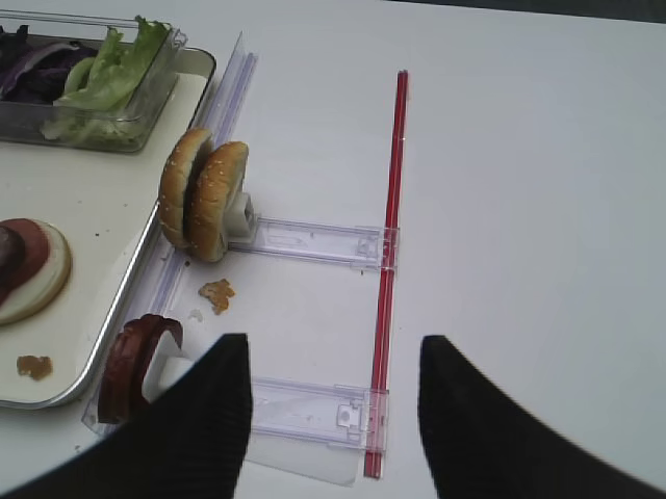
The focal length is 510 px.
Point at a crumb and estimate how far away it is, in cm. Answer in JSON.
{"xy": [218, 294], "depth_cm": 37.6}
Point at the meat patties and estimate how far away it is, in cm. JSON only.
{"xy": [134, 364], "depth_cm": 28.5}
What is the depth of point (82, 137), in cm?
44.8
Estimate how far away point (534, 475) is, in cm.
6.7
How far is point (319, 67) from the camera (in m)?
0.540
